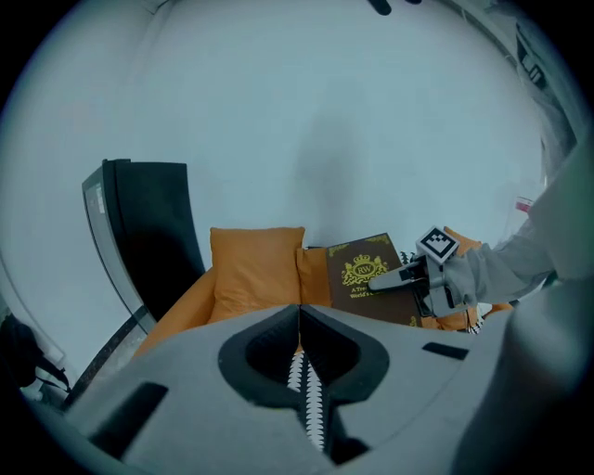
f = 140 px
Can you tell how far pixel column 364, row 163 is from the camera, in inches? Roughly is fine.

approximately 18 inches

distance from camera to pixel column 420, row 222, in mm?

approximately 516 millimeters

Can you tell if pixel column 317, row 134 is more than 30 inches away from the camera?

no

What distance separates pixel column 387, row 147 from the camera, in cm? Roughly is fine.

approximately 43 centimeters

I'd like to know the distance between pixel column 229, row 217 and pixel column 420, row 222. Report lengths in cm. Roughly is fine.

approximately 87 centimeters

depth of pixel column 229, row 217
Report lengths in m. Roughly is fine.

approximately 0.59 meters

